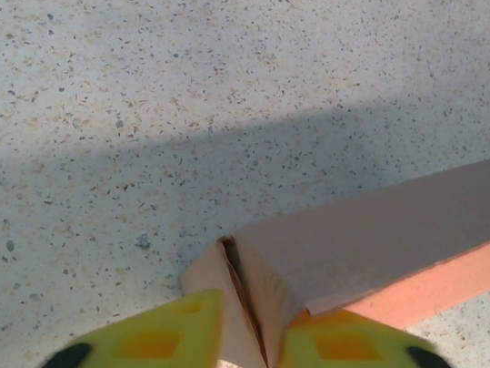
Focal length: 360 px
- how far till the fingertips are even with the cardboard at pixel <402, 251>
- 0.9 centimeters
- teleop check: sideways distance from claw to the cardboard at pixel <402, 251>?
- right: 4.2 centimeters
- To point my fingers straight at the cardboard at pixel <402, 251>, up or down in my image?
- up
